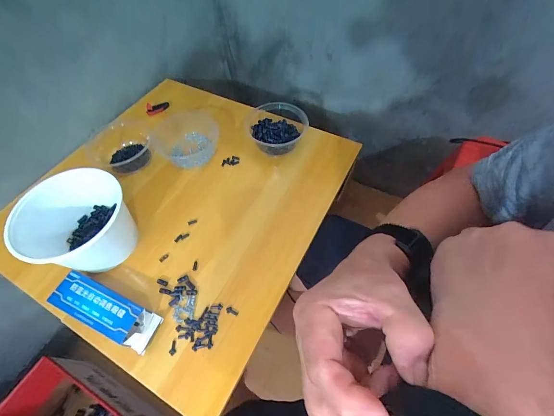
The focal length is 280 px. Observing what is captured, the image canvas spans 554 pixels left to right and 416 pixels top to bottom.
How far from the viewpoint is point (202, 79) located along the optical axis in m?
1.063

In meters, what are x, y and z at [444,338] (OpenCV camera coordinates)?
(0.096, 0.074, 0.158)

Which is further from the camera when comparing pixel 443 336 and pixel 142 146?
pixel 142 146

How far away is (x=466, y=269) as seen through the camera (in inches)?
7.34

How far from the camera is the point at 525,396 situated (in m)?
0.128

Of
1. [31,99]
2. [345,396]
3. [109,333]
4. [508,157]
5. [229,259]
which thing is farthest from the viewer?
[31,99]

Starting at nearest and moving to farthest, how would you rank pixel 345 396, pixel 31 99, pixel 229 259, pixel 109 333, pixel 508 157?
pixel 345 396 < pixel 508 157 < pixel 109 333 < pixel 229 259 < pixel 31 99

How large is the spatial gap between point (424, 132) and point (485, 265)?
2.772 feet

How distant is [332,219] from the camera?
1.836ft

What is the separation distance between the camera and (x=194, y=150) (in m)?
0.617

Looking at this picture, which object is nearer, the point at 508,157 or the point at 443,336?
the point at 443,336

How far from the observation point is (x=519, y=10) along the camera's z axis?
68.1cm

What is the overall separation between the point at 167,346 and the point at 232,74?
2.870 ft

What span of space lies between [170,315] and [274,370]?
0.526 m

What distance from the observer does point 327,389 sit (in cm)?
14.9

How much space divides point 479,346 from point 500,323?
2.1cm

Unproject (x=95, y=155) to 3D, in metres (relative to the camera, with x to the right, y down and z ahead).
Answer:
(-0.354, -0.102, 0.541)

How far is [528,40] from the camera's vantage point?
0.715 meters

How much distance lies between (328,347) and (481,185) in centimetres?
26.1

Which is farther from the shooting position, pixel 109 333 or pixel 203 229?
pixel 203 229

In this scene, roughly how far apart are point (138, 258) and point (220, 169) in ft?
0.782

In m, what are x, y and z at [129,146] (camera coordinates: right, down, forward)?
(-0.329, -0.138, 0.616)

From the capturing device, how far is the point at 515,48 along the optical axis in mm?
730
